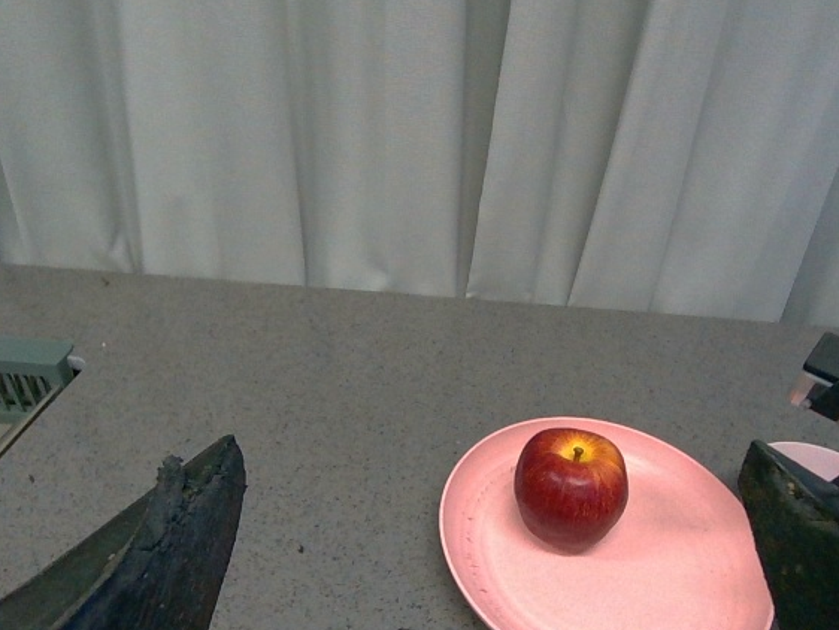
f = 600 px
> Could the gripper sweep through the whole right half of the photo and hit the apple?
yes
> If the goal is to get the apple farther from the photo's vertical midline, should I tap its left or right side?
left
